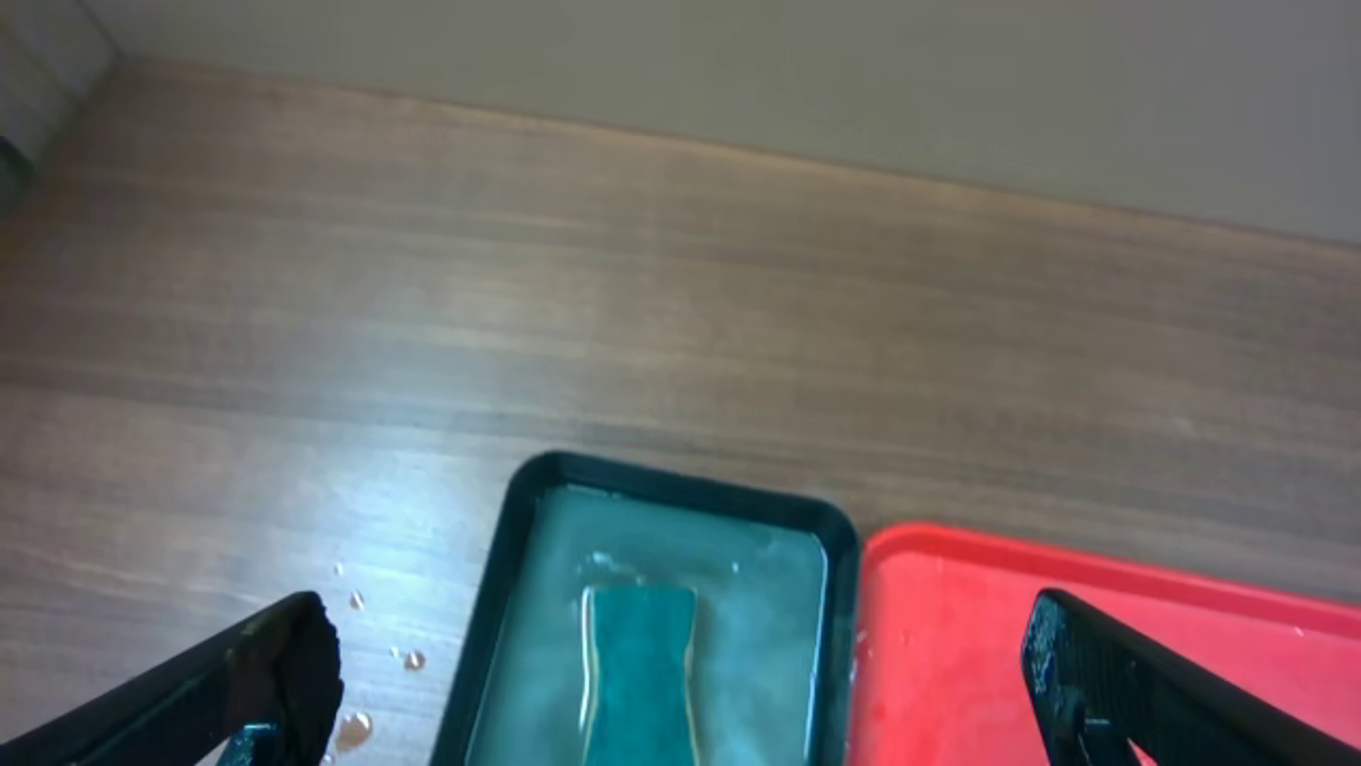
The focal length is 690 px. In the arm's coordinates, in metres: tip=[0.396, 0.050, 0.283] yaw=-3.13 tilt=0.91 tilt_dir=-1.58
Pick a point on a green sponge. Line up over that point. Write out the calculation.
Green sponge: at (641, 615)
Where the gripper would land: (664, 691)
Offset right in the image ≈ -0.013 m
Offset up in the image ≈ 0.035 m
Image right, in the arm's axes = (cos(yaw), sin(yaw)) = (cos(-3.13), sin(-3.13)) = (-1.000, -0.012)
Image up, in the arm's axes = (-sin(yaw), cos(yaw)) = (0.012, -1.000)
Move = offset right × image right + offset up × image up = -0.013 × (-1.000, -0.012) + 0.035 × (0.012, -1.000) = (0.013, -0.035) m
New position = tip + move = (0.396, 0.050) + (0.013, -0.035) = (0.409, 0.015) m
Distance to move = √(0.013² + (-0.035)²) = 0.037 m
Lined up already (within 0.02 m)? 0.037 ≥ 0.02, so no
